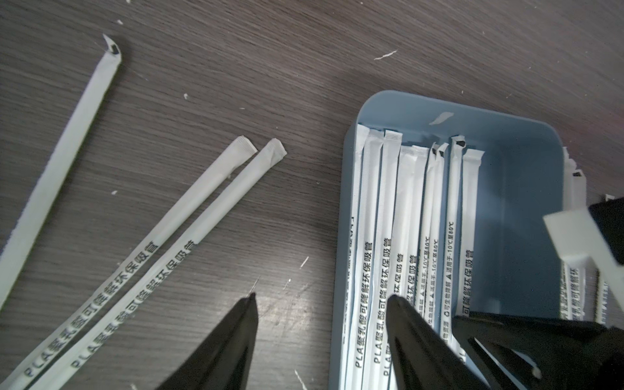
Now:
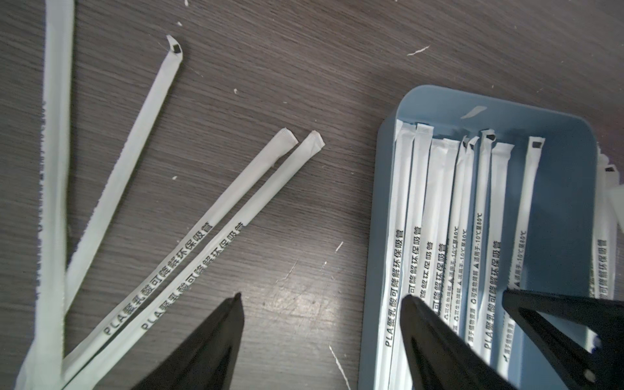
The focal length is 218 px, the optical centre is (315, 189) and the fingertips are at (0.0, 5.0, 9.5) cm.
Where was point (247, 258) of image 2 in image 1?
[200, 280]
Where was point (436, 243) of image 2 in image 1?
[407, 254]
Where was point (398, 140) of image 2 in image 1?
[366, 148]
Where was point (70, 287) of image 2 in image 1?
out of view
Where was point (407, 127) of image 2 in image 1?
[375, 134]
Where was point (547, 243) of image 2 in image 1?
[520, 251]
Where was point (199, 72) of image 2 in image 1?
[143, 76]
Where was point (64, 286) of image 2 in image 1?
out of view
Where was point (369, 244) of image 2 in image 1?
[337, 259]
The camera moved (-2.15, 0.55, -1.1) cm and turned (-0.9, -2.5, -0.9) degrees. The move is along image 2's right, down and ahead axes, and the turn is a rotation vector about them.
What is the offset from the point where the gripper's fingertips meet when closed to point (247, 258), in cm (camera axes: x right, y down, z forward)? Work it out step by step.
Match in image 1: (200, 280)
Lens distortion: small
With the camera's turn undone = (200, 280) rotated by (0.9, 2.5, 0.9) degrees = (211, 272)
Parallax in x = 211 - 247 = -36 px
Pixels from centre = 211 - 315 = -104 px
Depth = (focal length * move right - pixels from centre * move ahead) / parallax = (218 * (-2.15) - (-104) * (-1.1)) / (-36) = (-468.7 - 114.4) / (-36) = -583.1 / (-36) = 16.2 cm
Right of the camera ~ -5.1 cm
Down from the camera ~ 4.9 cm
From the fingertips = (right, down, depth) - fingertips = (-5.1, 4.9, 16.2) - (0.0, 5.0, 9.5) = (-5.1, -0.1, 6.7) cm
If I closed now, would that point be between the fingertips? no
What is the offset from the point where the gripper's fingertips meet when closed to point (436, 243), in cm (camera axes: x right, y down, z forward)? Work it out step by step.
Match in image 1: (407, 254)
Lens distortion: small
With the camera's turn undone = (407, 254) rotated by (0.9, 2.5, 0.9) degrees = (417, 253)
Parallax in x = 417 - 436 = -19 px
Pixels from centre = 417 - 315 = 102 px
Depth = (focal length * move right - pixels from centre * move ahead) / parallax = (218 * (-2.15) - 102 * (-1.1)) / (-19) = (-468.7 - (-112.2)) / (-19) = -356.5 / (-19) = 18.8 cm
Right of the camera ~ 10.4 cm
Down from the camera ~ 4.4 cm
From the fingertips = (right, down, depth) - fingertips = (10.4, 4.4, 18.8) - (0.0, 5.0, 9.5) = (10.4, -0.6, 9.3) cm
If I closed now, would that point be between the fingertips? no
